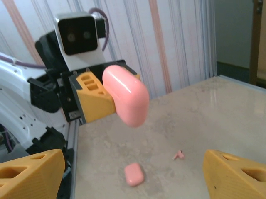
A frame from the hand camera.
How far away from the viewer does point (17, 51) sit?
63.4 cm
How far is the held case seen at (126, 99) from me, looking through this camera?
12.7 cm
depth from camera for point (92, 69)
20.6 cm
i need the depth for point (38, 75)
31.9 cm
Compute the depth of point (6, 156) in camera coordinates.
67.2 cm
